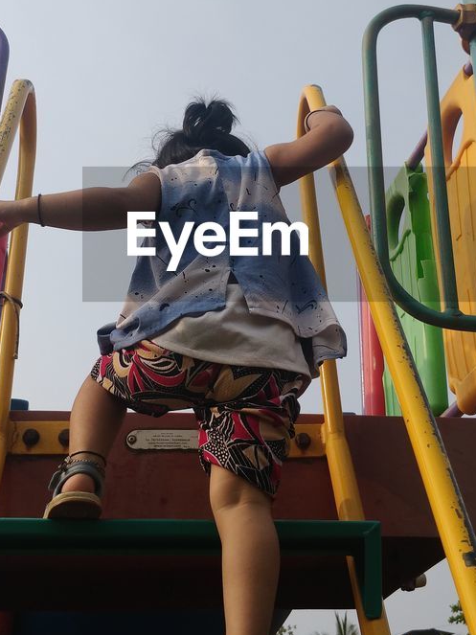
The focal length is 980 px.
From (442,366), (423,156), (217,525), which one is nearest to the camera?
(217,525)

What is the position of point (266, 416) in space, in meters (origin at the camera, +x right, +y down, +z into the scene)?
(0.05, 0.17, 1.69)

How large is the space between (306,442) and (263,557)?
618 mm

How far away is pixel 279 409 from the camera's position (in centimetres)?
172

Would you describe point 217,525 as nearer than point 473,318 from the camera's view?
Yes

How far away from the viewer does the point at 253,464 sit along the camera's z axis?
163cm

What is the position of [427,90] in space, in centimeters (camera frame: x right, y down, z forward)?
(54, -64, 276)

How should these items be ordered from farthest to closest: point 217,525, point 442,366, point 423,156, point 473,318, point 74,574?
point 423,156, point 442,366, point 473,318, point 74,574, point 217,525

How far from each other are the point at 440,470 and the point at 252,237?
61cm

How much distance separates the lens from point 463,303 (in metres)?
2.77

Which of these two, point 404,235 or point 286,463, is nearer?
point 286,463

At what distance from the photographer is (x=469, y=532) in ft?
4.82

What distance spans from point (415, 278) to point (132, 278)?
163 cm

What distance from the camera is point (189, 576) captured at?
2032 millimetres

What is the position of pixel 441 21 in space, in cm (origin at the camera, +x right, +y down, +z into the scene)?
(59, -86, 281)

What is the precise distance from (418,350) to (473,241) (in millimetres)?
608

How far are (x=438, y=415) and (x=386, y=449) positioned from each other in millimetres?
971

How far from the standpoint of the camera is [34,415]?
2.11 metres

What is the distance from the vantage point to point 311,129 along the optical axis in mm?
2132

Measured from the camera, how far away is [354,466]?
2108 millimetres

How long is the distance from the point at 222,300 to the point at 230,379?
0.50 ft

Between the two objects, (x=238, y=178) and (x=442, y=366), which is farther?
(x=442, y=366)

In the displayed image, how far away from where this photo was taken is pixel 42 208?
5.87 ft
